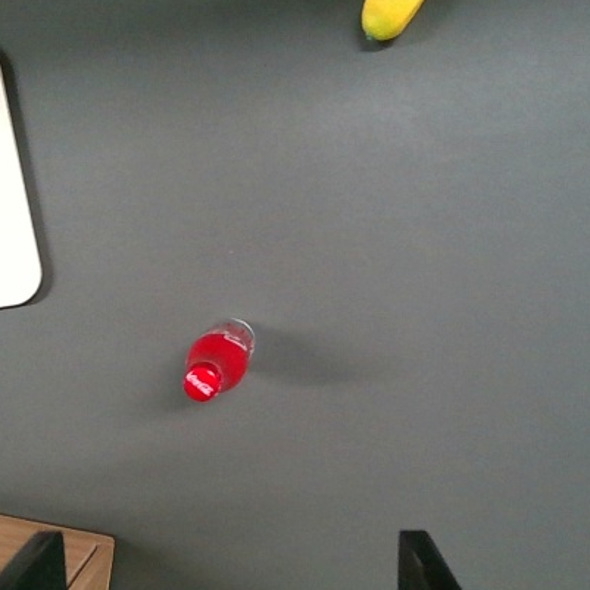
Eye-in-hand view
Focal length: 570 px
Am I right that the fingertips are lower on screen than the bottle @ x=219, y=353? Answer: yes
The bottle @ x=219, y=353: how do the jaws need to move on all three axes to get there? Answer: left 2.9 cm / up 0.2 cm / forward 35.0 cm
